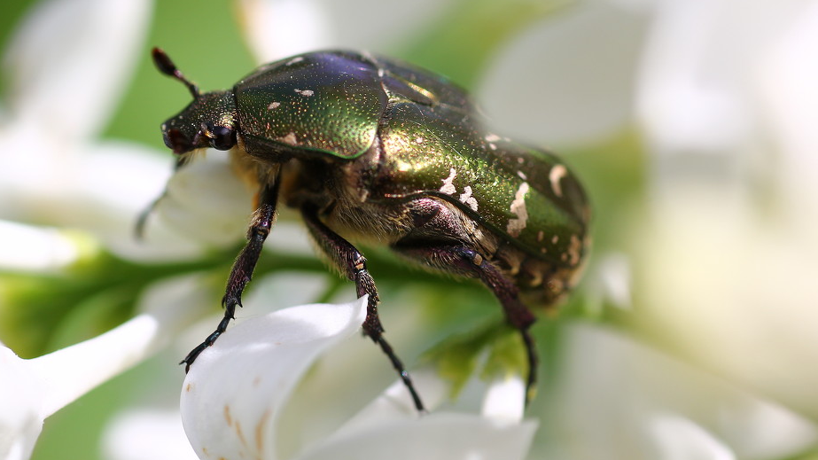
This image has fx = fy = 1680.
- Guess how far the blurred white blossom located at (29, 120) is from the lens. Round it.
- Around 8 cm.
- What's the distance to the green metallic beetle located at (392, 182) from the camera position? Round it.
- The camera is 6 cm from the green metallic beetle located at (392, 182).
